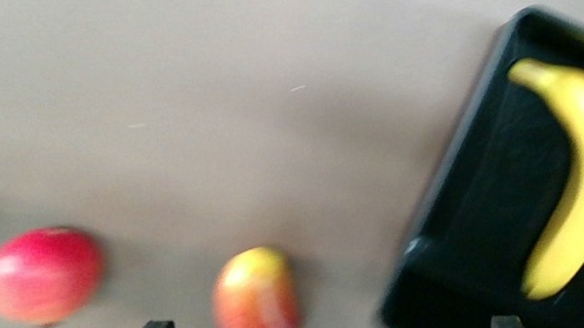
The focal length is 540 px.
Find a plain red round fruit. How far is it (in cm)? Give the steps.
Location: (43, 273)
Edge pixels: (43, 228), (43, 325)
Size in pixels = 325 − 228 = 97 px
True size ≈ 7.9 cm
Distance from the camera = focal length × true size ÷ size in pixels = 540 × 7.9 ÷ 97 = 44.0 cm
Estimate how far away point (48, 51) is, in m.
0.452
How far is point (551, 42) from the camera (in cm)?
41.7
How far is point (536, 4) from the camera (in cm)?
41.6
